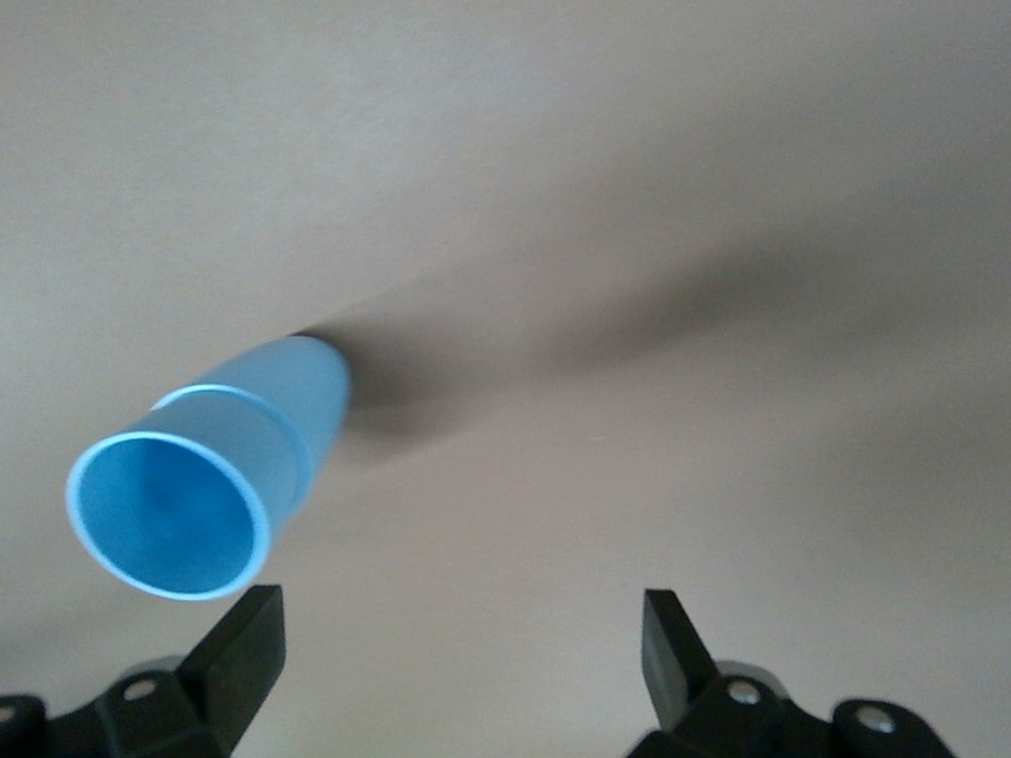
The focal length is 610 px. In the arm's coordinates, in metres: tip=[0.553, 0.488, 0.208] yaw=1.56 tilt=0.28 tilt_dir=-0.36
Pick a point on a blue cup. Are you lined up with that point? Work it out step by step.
Blue cup: pixel (180, 501)
Spot straight below the gripper: (521, 351)
Error right in the image ≈ -0.145 m
Error up in the image ≈ -0.034 m
Image right, in the arm's axes = (cos(yaw), sin(yaw)) = (cos(1.56), sin(1.56)) = (0.011, 1.000)
Image up, in the arm's axes = (-sin(yaw), cos(yaw)) = (-1.000, 0.011)
Move = error right × image right + error up × image up = -0.145 × (0.011, 1.000) + (-0.034) × (-1.000, 0.011) = (0.032, -0.145) m
Target = tip + move = (0.553, 0.488) + (0.032, -0.145) = (0.585, 0.343) m
Length of the move = √(0.032² + (-0.145)²) = 0.148 m
Lined up (within 0.02 m)? 0.148 ≥ 0.02, so no
